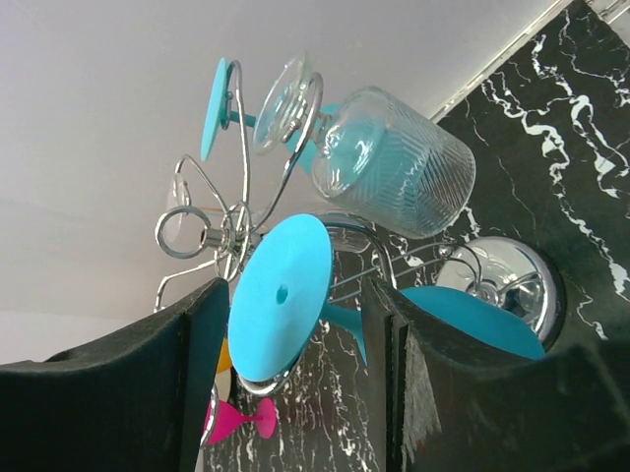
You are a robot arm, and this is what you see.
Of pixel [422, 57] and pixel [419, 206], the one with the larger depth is pixel [422, 57].
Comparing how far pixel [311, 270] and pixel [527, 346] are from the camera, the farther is pixel [527, 346].
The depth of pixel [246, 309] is 7.4 in.
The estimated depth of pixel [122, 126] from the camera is 21.6 in.
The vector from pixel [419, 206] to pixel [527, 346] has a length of 4.4 in.
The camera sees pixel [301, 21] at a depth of 18.0 in.
